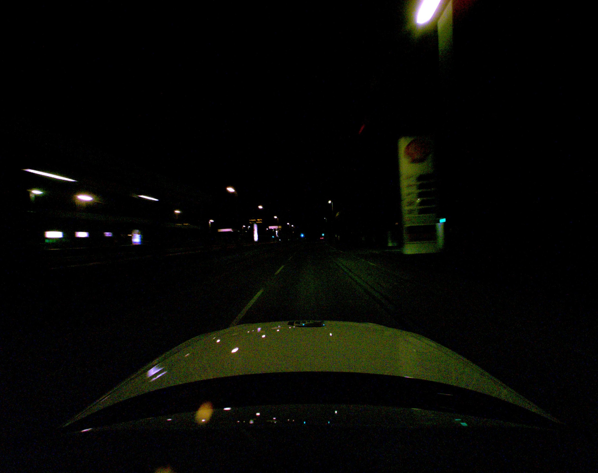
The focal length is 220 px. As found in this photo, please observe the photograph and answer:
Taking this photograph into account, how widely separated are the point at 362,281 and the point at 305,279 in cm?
220

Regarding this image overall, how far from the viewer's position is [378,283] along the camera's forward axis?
6.38m

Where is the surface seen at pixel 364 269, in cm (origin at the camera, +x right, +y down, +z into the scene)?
(265, 130, 905)

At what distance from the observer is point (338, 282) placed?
7.37 m

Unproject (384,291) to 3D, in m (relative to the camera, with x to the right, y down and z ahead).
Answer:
(2.10, 1.33, 5.52)

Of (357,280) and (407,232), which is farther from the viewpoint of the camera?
(407,232)

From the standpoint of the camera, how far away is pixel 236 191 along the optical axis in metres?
16.3

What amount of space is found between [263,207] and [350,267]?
1893cm

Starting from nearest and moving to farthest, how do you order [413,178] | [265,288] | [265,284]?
[265,288], [265,284], [413,178]

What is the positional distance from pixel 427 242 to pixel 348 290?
6992 millimetres

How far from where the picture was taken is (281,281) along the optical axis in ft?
25.9

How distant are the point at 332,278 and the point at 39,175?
25.4 feet

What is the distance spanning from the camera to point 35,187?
14.2ft

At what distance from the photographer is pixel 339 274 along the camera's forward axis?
29.4 ft

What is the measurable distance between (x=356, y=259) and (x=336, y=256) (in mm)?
2611

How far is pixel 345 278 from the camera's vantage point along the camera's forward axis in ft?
26.1

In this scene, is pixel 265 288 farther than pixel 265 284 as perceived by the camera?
No

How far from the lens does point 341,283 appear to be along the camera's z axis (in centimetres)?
721

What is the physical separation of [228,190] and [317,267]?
8958mm

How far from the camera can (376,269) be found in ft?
28.7

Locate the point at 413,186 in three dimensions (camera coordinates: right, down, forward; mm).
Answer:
(5681, -2438, 11084)

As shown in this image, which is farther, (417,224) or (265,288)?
(417,224)

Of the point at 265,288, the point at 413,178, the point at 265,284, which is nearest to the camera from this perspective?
the point at 265,288
